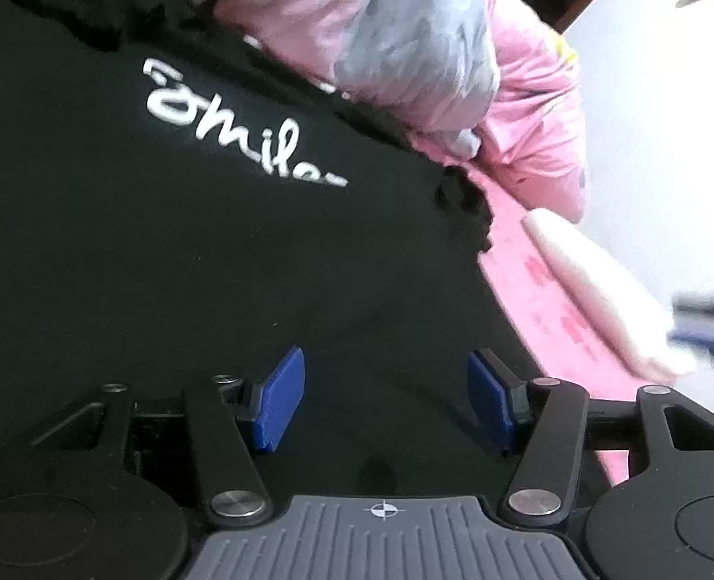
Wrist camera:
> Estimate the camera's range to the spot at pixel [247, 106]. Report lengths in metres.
The range from the camera to the spot at pixel [247, 106] is 0.35 m.
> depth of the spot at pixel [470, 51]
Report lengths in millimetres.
The camera is separated from the spot at pixel [470, 51] by 543 mm.
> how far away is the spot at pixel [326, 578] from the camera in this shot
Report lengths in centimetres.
Along the camera's viewing axis, the spot at pixel [326, 578] is 5 cm out.
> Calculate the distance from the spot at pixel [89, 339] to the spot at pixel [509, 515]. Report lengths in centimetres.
As the crow flies, the spot at pixel [89, 339] to the spot at pixel [509, 515] is 13 cm.
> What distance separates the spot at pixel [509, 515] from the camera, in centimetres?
The range from the camera to the spot at pixel [509, 515] is 6 cm.
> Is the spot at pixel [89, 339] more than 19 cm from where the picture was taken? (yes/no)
no
